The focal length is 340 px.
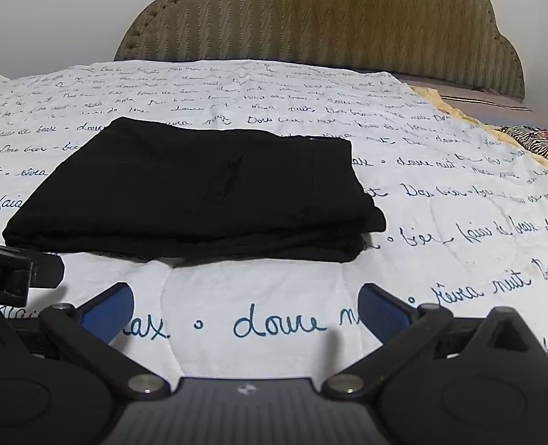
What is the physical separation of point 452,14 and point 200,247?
5.423ft

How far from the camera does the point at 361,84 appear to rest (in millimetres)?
776

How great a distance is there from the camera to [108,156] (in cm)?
30.1

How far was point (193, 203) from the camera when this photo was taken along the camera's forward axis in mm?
225

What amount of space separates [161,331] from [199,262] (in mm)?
58

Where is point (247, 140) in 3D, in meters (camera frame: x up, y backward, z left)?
(0.079, -0.320, 0.025)

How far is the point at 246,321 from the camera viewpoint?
0.571 ft

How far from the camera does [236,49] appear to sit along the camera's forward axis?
45.08 inches

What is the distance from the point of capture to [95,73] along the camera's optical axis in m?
0.702

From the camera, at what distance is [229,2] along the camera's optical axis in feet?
3.413

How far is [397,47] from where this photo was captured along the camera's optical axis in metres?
1.263

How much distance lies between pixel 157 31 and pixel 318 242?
3.831ft

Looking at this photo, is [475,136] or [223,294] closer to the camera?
[223,294]

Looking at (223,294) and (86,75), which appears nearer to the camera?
(223,294)

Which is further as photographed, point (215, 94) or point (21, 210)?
point (215, 94)

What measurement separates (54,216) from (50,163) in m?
0.160

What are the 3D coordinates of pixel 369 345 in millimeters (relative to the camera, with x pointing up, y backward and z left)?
(-66, -169, -52)

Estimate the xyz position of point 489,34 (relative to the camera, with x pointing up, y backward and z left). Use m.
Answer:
(0.934, -1.289, -1.129)

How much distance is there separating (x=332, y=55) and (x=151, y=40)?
705 millimetres

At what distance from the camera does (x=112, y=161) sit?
0.941ft

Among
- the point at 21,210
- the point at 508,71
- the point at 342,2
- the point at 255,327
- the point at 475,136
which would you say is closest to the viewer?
the point at 255,327

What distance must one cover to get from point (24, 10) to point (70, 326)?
58.36 inches

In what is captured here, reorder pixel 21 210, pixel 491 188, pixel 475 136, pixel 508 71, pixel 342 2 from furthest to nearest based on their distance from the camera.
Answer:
pixel 508 71
pixel 342 2
pixel 475 136
pixel 491 188
pixel 21 210
